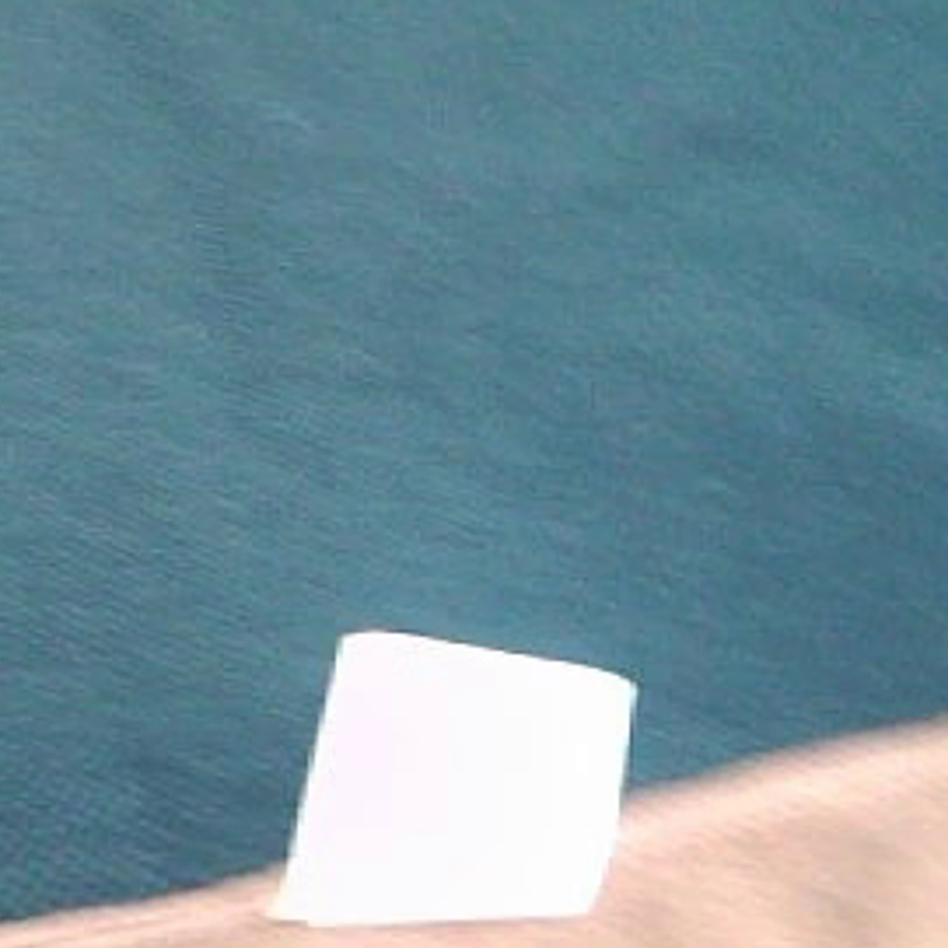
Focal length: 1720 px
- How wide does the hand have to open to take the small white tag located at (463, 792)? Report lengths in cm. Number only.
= 3.9
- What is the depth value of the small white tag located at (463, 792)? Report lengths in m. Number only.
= 0.214
